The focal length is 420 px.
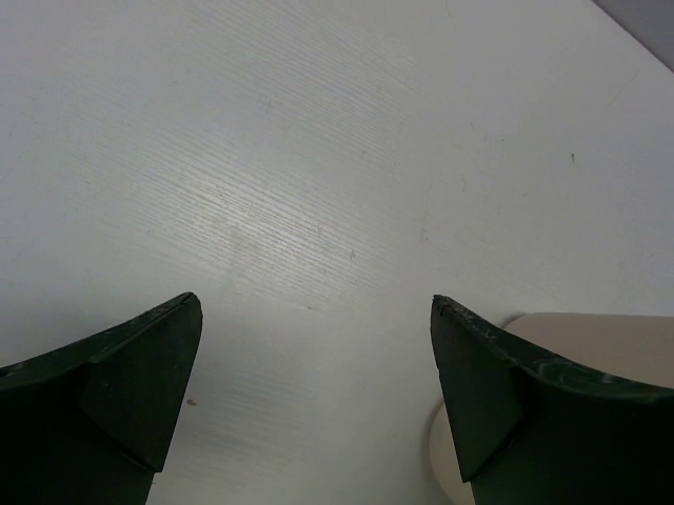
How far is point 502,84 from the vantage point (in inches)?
14.86

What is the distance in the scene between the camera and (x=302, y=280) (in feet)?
0.987

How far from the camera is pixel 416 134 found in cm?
34.1

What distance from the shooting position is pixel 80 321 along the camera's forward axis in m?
0.250

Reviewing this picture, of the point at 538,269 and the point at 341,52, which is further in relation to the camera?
the point at 538,269

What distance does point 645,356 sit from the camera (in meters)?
0.237

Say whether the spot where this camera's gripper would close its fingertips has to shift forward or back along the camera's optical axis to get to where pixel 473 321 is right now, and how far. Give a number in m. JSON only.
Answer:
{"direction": "back", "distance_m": 0.036}

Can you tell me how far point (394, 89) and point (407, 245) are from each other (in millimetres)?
127

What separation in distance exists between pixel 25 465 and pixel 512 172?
0.395 metres

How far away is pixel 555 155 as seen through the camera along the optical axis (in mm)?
398

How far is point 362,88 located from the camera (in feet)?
1.068

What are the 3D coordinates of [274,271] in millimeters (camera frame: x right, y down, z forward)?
(-39, 11, 294)

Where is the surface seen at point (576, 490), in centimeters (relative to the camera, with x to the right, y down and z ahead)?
(4.0, 3.8, 6.6)

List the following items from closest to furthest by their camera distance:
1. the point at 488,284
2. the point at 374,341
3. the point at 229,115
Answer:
1. the point at 229,115
2. the point at 374,341
3. the point at 488,284

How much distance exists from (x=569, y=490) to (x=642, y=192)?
49.2cm

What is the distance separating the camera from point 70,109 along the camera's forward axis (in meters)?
0.253

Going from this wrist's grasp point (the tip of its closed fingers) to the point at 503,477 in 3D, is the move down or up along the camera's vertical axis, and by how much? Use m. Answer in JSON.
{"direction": "down", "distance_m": 0.030}

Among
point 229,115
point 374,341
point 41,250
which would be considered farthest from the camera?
point 374,341

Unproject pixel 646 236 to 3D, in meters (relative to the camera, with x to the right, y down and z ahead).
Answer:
(0.342, -0.022, 0.441)

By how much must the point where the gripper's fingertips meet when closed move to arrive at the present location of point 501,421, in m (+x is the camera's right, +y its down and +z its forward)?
(0.042, 0.019, -0.062)

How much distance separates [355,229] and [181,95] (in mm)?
154

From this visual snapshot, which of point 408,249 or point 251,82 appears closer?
point 251,82

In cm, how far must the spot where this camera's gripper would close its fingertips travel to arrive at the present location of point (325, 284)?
15.8

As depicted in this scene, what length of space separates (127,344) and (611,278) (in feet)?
1.527

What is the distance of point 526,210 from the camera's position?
0.381m

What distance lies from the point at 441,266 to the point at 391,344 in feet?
0.256

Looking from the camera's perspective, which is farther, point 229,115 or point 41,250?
point 229,115
